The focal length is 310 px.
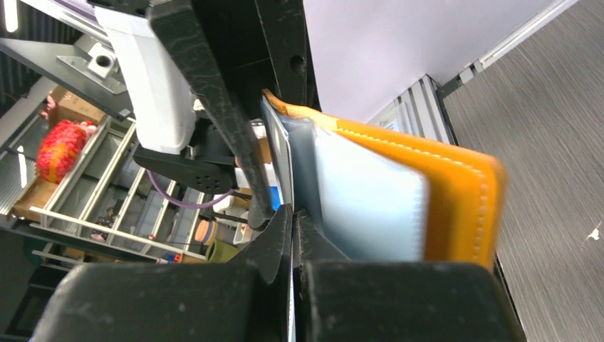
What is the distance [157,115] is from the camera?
1.090ft

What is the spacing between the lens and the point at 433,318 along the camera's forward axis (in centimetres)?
3.0

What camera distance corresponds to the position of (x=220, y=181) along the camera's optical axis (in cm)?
40.3

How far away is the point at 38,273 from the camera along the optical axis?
11.057ft

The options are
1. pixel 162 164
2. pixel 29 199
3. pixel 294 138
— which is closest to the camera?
pixel 294 138

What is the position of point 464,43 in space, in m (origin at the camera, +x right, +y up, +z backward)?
(0.322, 0.255, -0.591)

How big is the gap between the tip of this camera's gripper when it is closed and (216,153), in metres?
0.27

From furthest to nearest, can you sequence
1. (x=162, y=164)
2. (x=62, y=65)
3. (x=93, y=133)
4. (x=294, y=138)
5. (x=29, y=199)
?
(x=93, y=133), (x=29, y=199), (x=62, y=65), (x=162, y=164), (x=294, y=138)

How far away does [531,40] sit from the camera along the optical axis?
1.540 feet

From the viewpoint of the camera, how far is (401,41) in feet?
1.96

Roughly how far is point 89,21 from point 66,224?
11.761ft

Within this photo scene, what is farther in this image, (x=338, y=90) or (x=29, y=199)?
(x=29, y=199)

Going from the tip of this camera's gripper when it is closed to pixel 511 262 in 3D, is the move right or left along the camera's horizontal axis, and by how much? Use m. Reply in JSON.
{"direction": "right", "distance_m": 0.265}

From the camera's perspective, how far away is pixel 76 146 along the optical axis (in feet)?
11.11

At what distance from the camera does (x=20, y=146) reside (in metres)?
3.41

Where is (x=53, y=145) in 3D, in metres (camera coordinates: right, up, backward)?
(-2.612, 0.310, -3.244)

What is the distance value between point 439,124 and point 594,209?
10.88 inches

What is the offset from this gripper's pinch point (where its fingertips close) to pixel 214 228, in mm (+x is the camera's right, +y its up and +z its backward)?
(-960, -594, -3372)

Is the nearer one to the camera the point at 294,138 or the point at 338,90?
the point at 294,138

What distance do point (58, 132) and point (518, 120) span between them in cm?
416.1

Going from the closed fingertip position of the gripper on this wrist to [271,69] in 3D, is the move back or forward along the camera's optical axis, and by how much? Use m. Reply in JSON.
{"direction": "forward", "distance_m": 0.033}

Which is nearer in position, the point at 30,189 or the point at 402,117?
the point at 402,117

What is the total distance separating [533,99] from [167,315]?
543mm

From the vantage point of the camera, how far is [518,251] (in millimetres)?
373

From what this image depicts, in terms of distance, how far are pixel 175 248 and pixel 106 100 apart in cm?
333.9

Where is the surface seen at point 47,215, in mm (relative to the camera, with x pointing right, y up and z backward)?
(-2643, -429, -3209)

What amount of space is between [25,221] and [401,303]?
4387 millimetres
